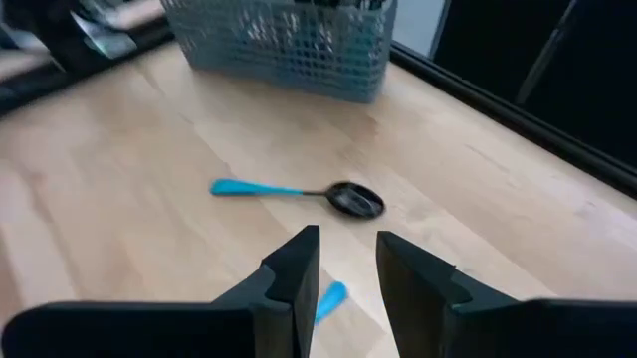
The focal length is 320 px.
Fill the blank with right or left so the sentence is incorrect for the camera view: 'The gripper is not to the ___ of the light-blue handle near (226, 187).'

right

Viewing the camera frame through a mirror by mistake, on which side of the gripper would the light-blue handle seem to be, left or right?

right

